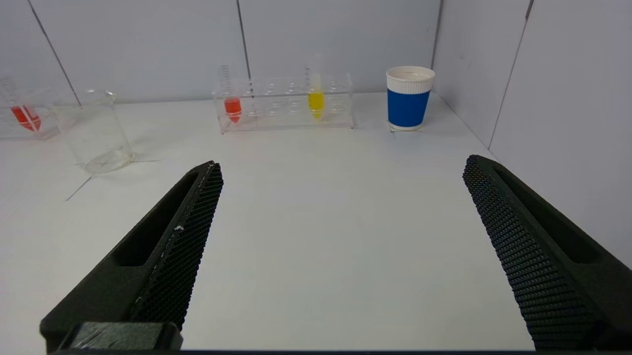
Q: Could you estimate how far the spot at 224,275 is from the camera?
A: That's 31.2 cm.
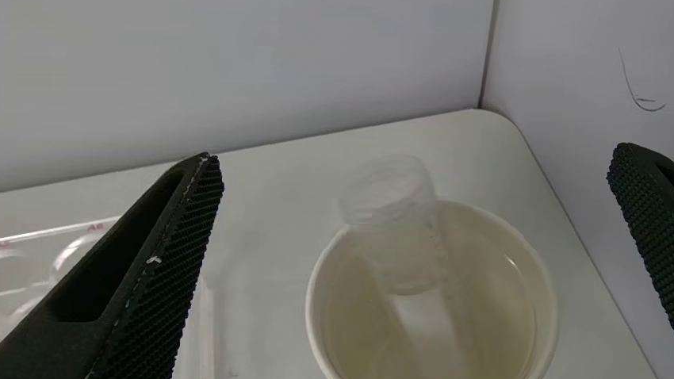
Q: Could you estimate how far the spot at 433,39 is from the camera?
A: That's 31.4 cm.
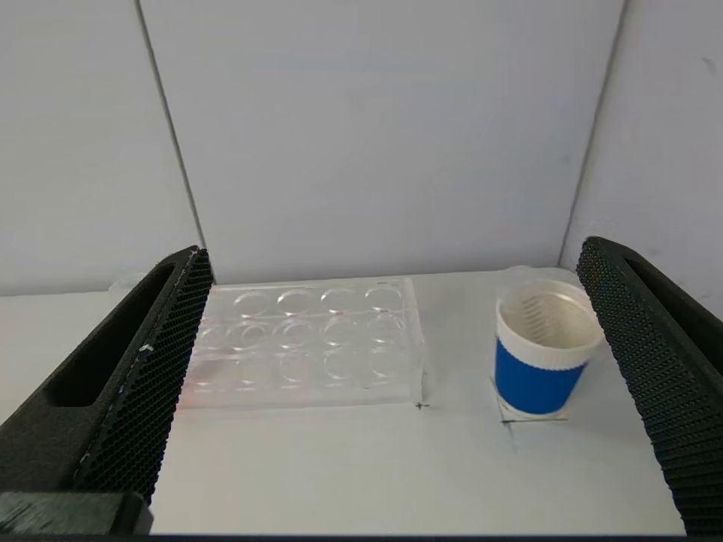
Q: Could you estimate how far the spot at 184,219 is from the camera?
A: That's 50.9 cm.
